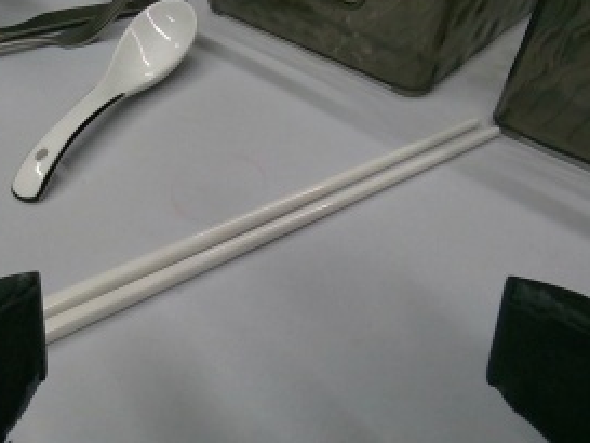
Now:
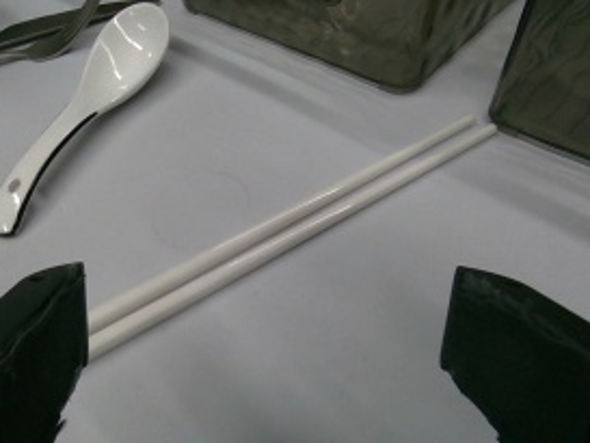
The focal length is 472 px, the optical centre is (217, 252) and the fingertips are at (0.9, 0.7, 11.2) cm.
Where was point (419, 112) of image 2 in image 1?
[428, 113]
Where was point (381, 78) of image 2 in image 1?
[394, 81]
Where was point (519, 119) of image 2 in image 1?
[521, 124]
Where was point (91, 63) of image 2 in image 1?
[120, 49]
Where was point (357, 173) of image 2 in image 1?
[367, 163]
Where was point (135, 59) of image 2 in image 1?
[162, 48]
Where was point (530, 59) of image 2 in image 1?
[534, 69]
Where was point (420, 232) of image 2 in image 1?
[426, 219]
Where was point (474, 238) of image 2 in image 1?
[477, 228]
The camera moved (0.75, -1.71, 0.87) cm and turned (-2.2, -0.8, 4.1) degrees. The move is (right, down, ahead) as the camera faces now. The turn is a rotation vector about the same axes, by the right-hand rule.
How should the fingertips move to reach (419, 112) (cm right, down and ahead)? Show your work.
Match in image 1: (428, 113)
Lens distortion: small
With the camera's turn undone = (428, 113) rotated by (2.2, 0.8, -4.1) degrees = (427, 77)
Disparity in y = 77 - 112 = -35 px
Pixels from centre = 77 - 252 = -175 px
Depth = (focal length * move down - pixels from centre * move ahead) / disparity = (472 * (-1.71) - (-175) * 0.87) / (-35) = (-807.12 - (-152.25)) / (-35) = -654.87 / (-35) = 18.7 cm
Right of the camera = (x - centre x) * depth / focal length = (419 - 217) * 18.7 / 472 = 8.0 cm
Down from the camera = (y - centre y) * depth / focal length = (112 - 252) * 18.7 / 472 = -5.5 cm
Offset = (right, down, depth) - fingertips = (8.0, -5.5, 18.7) - (0.9, 0.7, 11.2) = (7.1, -6.2, 7.5) cm
Would closing now pinch that exact spot? no
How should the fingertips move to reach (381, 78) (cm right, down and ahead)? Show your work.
Match in image 1: (394, 81)
Lens distortion: small
With the camera's turn undone = (394, 81) rotated by (2.2, 0.8, -4.1) degrees = (391, 46)
Disparity in y = 46 - 78 = -32 px
Pixels from centre = 46 - 252 = -206 px
Depth = (focal length * move down - pixels from centre * move ahead) / disparity = (472 * (-1.71) - (-206) * 0.87) / (-32) = (-807.12 - (-179.22)) / (-32) = -627.9 / (-32) = 19.6 cm
Right of the camera = (x - centre x) * depth / focal length = (381 - 217) * 19.6 / 472 = 6.8 cm
Down from the camera = (y - centre y) * depth / focal length = (78 - 252) * 19.6 / 472 = -7.2 cm
Offset = (right, down, depth) - fingertips = (6.8, -7.2, 19.6) - (0.9, 0.7, 11.2) = (5.9, -7.9, 8.4) cm
Would closing now pinch that exact spot? no
